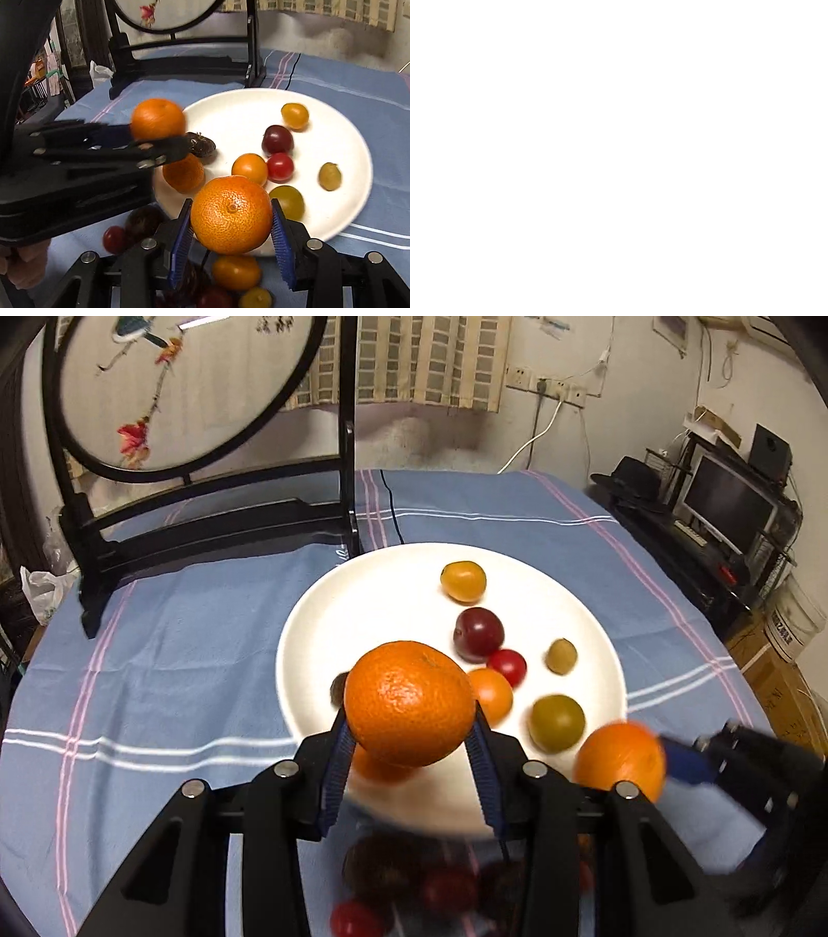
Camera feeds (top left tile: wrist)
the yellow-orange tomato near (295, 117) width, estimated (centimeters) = 3.8
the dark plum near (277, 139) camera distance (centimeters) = 23.0
